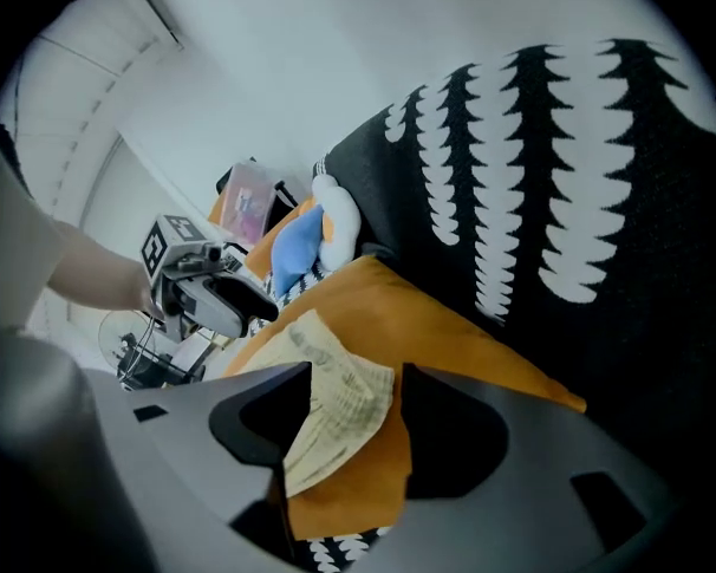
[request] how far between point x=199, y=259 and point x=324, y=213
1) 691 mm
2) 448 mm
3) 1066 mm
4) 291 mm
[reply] 2
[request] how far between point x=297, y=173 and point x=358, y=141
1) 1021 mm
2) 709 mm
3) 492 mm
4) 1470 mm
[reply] 4
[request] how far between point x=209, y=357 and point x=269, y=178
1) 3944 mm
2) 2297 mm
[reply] 2
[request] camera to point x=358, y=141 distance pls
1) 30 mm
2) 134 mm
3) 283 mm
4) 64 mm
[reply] 3
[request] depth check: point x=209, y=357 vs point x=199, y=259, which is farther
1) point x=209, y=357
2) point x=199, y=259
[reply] 1
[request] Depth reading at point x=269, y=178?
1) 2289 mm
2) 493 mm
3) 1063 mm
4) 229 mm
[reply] 3
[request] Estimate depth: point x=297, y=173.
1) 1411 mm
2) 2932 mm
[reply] 1
